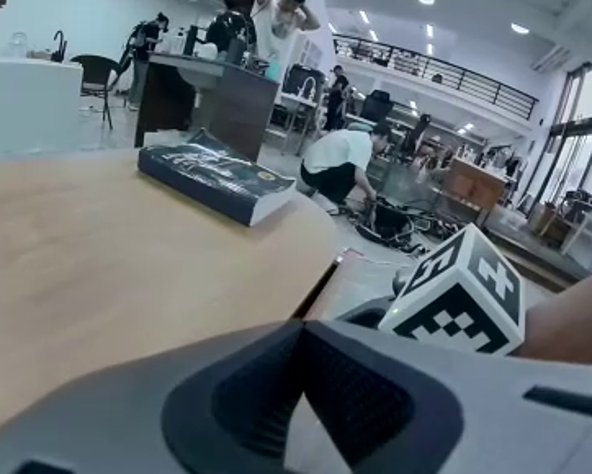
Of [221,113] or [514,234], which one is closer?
[221,113]

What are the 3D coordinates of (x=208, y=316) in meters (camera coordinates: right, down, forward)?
(-0.077, 0.071, 0.211)

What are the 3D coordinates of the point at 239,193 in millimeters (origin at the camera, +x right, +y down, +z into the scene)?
(-83, -63, 353)

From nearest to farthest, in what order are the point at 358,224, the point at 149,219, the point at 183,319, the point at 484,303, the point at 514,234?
1. the point at 484,303
2. the point at 183,319
3. the point at 149,219
4. the point at 358,224
5. the point at 514,234

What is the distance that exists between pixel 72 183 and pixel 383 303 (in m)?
0.449

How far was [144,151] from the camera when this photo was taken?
1.254 feet

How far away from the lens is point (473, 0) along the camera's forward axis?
171.9 cm

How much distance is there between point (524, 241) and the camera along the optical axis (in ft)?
7.759

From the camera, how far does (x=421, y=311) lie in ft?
0.443

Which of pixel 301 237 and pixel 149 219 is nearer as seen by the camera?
pixel 149 219

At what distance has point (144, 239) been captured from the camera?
263 millimetres

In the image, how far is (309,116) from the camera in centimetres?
323.4

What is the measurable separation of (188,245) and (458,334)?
0.274 m

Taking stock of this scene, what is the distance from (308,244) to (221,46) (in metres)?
1.396

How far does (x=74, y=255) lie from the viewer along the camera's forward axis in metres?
0.201

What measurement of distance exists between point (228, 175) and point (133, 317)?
28.1 centimetres

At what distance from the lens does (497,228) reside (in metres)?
2.449

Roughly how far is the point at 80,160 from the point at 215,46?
1.050m

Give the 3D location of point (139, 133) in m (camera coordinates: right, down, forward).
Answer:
(-1.105, -0.698, 1.464)

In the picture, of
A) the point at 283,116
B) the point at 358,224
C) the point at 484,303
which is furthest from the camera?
the point at 283,116

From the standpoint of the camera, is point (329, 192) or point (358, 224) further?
point (329, 192)

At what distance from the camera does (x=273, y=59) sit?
1.238 meters

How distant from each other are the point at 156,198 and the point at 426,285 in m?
0.366
